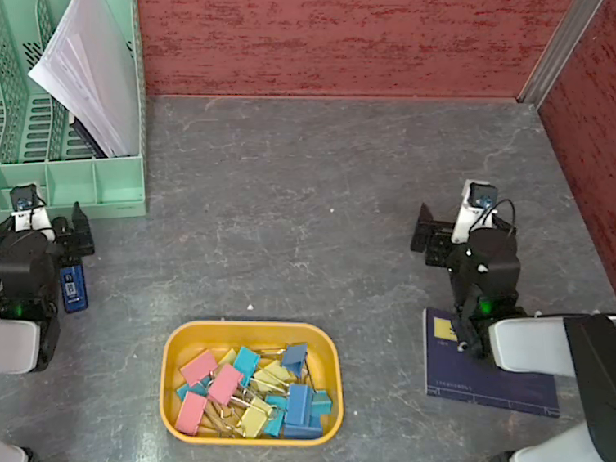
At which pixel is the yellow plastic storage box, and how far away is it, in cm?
(325, 339), 84.7 cm
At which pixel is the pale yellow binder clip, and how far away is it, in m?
(271, 378), 0.847 m
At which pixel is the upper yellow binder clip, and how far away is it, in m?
(253, 419), 0.804 m
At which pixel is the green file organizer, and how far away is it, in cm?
(12, 135), 111.1 cm
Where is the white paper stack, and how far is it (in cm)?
(89, 63), 95.6 cm
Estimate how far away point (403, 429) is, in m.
0.829
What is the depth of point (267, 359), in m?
0.869
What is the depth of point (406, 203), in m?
1.077
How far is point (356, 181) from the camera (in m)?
1.109
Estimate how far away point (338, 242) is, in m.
1.018
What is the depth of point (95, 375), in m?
0.876
